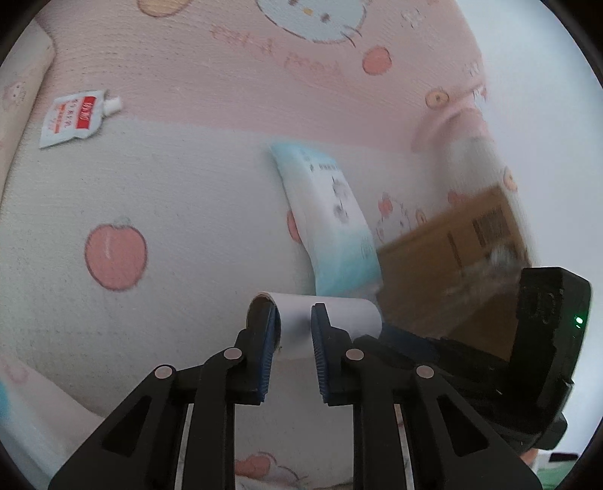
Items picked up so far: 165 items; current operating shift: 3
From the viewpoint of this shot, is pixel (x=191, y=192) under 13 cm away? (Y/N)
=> N.
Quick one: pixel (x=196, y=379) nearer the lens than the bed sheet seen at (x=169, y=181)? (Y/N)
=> Y.
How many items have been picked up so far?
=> A total of 165 items have been picked up so far.
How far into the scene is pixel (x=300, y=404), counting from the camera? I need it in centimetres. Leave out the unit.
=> 18.6
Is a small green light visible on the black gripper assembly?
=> Yes, it is.
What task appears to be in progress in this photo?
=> Grasping a white, rounded object.
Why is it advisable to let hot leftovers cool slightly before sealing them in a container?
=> Allowing them to cool slightly reduces the steam that would otherwise condense inside the container and make the food soggy.
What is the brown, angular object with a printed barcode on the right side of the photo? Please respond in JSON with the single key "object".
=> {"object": "cardboard box"}
